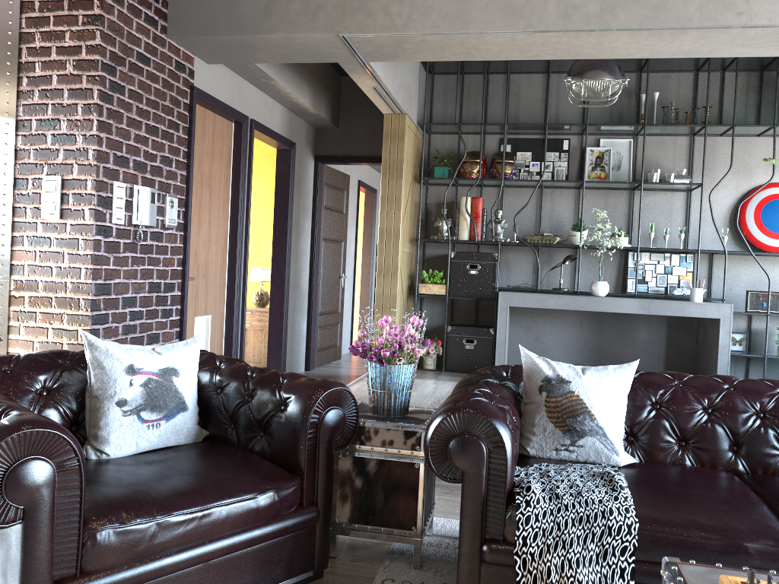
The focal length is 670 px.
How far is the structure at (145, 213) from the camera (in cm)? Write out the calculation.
Edge pixels: (141, 185), (138, 242)
Real size ≈ 37.7 cm
Size in the image = √((141 - 138)² + (242 - 185)²) = 57 px
Distance from the camera = focal length × real size / size in the image = 670 × 37.7 / 57 = 443.1 cm
